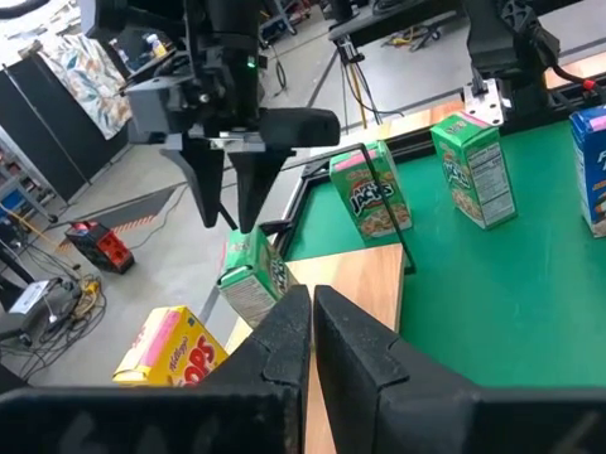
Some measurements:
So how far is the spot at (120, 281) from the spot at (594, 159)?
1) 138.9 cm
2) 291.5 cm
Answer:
2
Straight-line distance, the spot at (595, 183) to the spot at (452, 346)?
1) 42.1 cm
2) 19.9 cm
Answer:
2
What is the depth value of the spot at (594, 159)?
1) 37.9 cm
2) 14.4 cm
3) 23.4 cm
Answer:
1
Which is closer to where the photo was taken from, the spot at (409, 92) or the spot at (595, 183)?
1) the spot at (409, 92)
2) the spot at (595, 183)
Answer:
2
